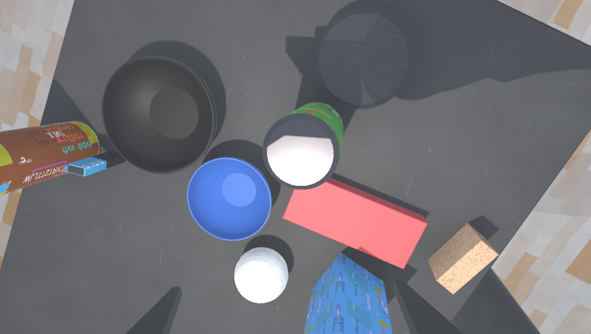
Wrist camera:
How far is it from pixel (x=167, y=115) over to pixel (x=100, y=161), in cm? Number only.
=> 8.1
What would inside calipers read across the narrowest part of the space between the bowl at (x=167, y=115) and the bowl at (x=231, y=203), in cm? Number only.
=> 0.5
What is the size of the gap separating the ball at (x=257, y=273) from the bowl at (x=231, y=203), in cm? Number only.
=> 1.9
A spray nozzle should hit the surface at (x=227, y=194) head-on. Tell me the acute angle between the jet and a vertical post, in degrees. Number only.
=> 1
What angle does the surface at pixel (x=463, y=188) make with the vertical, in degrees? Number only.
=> 90
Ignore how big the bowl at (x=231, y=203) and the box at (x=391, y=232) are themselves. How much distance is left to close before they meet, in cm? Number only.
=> 1.5
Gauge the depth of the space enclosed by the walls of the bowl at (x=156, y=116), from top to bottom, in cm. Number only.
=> 3.6
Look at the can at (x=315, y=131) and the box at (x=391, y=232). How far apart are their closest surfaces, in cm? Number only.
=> 1.6
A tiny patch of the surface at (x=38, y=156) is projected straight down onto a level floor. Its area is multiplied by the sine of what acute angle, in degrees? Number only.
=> 0
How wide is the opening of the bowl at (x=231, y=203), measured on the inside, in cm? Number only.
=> 8.4
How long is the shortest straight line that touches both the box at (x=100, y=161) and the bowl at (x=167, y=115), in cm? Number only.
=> 2.0
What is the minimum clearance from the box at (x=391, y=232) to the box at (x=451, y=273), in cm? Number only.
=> 2.5
